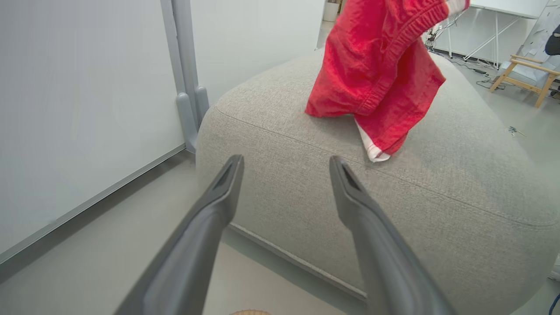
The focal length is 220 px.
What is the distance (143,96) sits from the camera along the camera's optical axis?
498 millimetres

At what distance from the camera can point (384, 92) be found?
240 mm

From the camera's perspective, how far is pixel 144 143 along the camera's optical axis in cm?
54.1

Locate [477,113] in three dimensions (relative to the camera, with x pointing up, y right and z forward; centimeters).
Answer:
(6.5, 34.7, 36.1)

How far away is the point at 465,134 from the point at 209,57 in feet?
2.098

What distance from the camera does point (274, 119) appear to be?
31.9 centimetres

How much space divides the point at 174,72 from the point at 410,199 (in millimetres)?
586

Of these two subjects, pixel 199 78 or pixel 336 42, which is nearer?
pixel 336 42

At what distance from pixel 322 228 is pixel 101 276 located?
18.12 inches

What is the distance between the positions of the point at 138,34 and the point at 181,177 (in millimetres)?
392

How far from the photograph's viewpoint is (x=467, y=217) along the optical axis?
0.234m

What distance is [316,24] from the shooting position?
47.63 inches

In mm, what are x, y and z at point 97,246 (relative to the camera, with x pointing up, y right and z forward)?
(-216, -410, 455)

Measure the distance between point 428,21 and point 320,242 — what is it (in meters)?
0.294

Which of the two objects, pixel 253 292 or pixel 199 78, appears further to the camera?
pixel 199 78

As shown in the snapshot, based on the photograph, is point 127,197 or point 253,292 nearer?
point 253,292

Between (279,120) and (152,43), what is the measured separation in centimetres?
38.5

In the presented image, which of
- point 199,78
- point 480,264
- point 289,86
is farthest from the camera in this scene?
point 199,78

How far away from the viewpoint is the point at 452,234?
23.8 centimetres

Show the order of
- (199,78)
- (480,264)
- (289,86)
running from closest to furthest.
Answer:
(480,264) < (289,86) < (199,78)

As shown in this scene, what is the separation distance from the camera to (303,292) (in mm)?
430

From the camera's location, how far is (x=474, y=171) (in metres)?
0.253

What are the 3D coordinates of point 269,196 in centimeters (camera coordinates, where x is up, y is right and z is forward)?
(-7.0, -1.7, 32.3)
